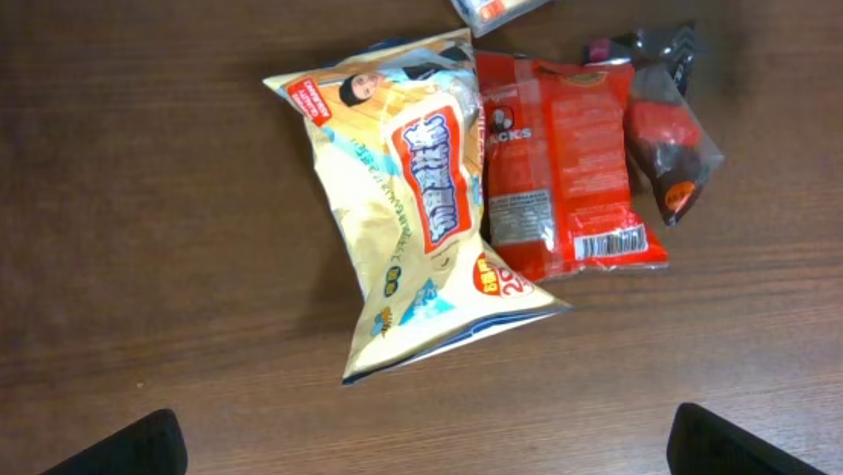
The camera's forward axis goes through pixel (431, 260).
Roughly where is the packet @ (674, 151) relative to the camera, in inches? Use x forward, y right, z up for the axes and give x, y, z. -> (12.9, 6.4, 2.9)
